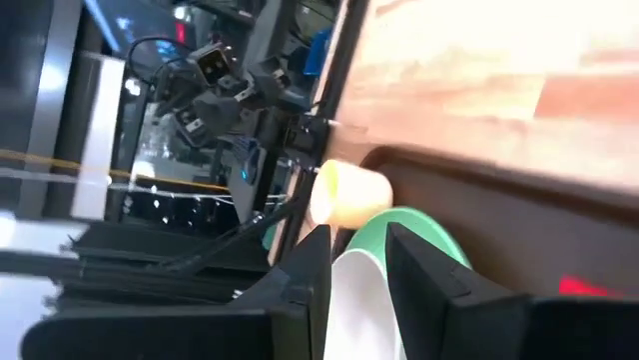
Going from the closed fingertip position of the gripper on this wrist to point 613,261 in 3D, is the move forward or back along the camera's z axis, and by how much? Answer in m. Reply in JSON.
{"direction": "forward", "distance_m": 0.097}

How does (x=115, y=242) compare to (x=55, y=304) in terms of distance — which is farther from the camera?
(x=115, y=242)

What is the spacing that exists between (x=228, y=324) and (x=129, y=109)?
3.70 metres

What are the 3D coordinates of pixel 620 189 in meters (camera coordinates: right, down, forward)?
(0.198, 0.006, 0.214)

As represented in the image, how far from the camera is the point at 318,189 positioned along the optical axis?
463mm

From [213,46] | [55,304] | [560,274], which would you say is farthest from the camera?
[55,304]

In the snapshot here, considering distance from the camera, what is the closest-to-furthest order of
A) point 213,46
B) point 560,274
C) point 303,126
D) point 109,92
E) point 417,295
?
point 417,295
point 560,274
point 213,46
point 303,126
point 109,92

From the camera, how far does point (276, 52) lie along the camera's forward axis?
1.00 meters

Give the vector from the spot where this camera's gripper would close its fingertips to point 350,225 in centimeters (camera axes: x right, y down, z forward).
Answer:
(2.4, 4.0, 31.4)

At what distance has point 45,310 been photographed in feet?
7.50

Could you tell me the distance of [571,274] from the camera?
22.7cm

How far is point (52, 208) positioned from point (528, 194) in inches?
152.05

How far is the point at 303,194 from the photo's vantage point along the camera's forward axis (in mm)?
734

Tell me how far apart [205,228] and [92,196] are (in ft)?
3.60

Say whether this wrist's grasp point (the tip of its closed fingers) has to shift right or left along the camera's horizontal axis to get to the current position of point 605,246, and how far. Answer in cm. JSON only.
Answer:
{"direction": "right", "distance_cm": 17.5}

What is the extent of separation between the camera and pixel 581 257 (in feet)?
0.73

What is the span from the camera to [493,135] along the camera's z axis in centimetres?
31.8

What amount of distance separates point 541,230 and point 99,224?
10.925 feet

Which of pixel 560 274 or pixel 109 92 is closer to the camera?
pixel 560 274

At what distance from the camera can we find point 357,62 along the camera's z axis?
67.3 centimetres

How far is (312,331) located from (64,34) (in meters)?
3.69

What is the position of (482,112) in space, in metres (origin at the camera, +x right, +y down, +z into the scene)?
(0.166, -0.071, 0.338)

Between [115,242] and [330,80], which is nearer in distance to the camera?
[330,80]

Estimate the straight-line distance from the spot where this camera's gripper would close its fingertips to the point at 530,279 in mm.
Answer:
216

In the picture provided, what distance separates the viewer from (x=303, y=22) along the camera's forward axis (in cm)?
336.2

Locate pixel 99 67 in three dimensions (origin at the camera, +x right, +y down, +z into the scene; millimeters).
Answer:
(-2097, -1047, 2974)

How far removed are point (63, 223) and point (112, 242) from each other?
92.2 cm
